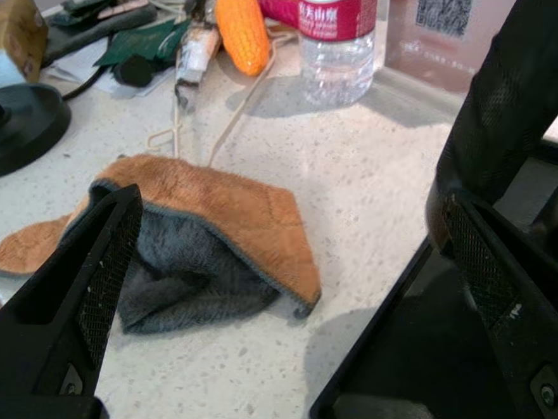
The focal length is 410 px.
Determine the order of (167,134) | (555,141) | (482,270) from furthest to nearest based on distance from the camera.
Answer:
(167,134) → (555,141) → (482,270)

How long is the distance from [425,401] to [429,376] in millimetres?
13

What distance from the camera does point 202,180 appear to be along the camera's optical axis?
24.8cm

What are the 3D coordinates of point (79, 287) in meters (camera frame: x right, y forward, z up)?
(-0.041, 0.081, -0.016)

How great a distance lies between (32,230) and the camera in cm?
28.4

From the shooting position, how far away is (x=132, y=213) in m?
0.12

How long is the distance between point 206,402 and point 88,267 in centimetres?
15.3

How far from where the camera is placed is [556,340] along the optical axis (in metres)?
0.08

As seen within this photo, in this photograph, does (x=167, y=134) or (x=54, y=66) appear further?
(x=54, y=66)

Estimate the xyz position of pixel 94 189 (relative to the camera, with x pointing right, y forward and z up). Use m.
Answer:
(-0.107, 0.234, 0.012)

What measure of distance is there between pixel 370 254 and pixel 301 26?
191 mm

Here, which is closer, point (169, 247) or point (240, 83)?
point (169, 247)

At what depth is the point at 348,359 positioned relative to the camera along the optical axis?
204mm

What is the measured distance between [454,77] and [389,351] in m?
0.23

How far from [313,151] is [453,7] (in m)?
0.14

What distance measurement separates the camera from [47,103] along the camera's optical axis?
1.303ft

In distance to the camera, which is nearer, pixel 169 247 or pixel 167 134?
pixel 169 247

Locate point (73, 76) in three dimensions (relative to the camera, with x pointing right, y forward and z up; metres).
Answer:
(-0.234, 0.458, 0.151)

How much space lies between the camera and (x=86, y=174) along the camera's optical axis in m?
0.34

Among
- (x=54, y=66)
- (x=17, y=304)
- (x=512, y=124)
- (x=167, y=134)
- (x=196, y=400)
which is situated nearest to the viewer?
(x=17, y=304)

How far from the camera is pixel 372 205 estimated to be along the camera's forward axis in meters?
0.29

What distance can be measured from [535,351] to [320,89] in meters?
0.31

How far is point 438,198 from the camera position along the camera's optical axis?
15.7cm
